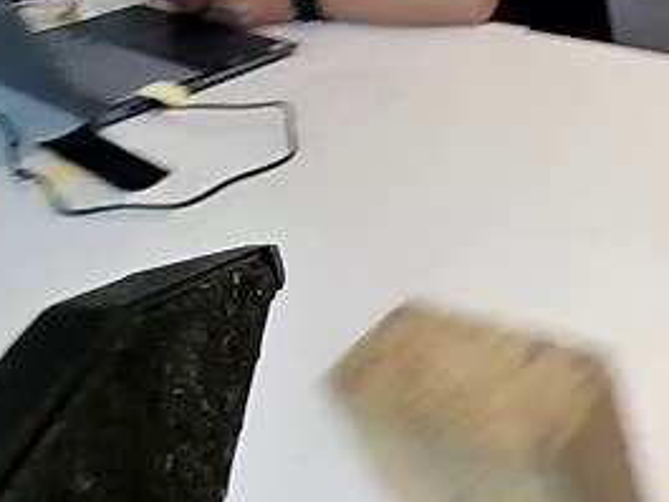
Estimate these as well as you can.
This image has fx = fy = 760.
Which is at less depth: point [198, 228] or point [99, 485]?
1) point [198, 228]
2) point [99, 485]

2

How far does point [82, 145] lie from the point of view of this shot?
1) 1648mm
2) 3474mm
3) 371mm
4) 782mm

4

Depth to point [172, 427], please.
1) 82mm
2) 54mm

1

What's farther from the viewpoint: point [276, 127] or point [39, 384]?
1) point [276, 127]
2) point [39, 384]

1

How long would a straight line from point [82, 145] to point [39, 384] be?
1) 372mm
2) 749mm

2

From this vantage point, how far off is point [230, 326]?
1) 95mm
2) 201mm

1

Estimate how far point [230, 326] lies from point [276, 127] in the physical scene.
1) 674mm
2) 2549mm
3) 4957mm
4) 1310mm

1

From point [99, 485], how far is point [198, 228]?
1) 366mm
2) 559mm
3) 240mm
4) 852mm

2

